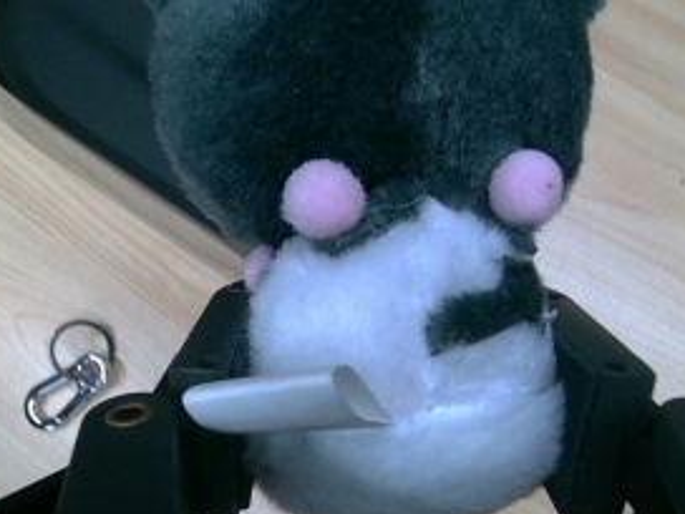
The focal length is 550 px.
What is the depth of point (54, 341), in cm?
27.4
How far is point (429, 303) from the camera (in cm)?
6.3
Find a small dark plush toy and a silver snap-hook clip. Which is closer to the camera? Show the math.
Small dark plush toy: pixel (371, 119), depth ≈ 6.1 cm
Silver snap-hook clip: pixel (86, 371), depth ≈ 26.3 cm
Comparison: 6.1 < 26.3
Answer: small dark plush toy
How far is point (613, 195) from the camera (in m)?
0.28
